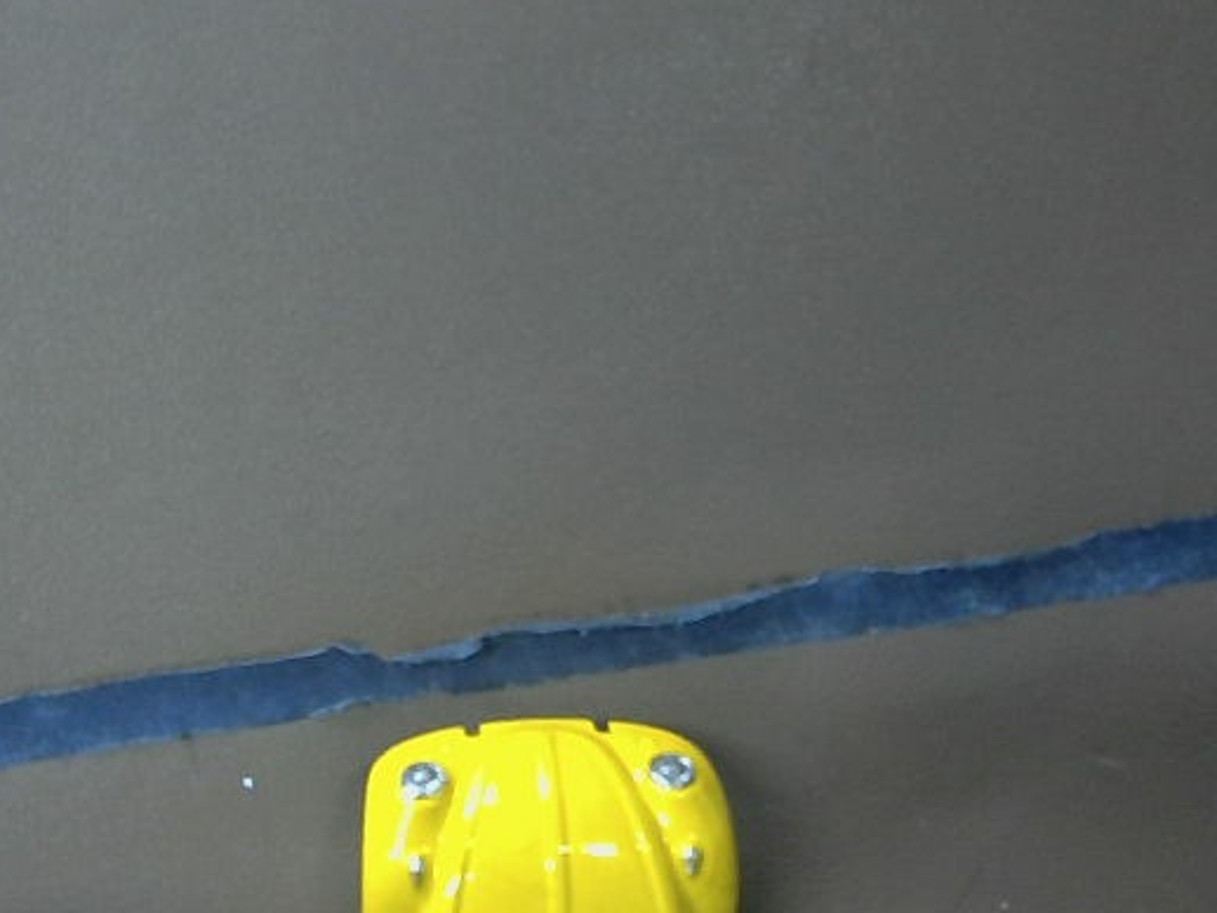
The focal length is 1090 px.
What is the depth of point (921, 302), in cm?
15.3
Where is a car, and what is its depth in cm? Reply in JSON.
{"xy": [549, 888], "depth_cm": 13.1}
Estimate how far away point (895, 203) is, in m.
0.152
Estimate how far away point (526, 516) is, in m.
0.152
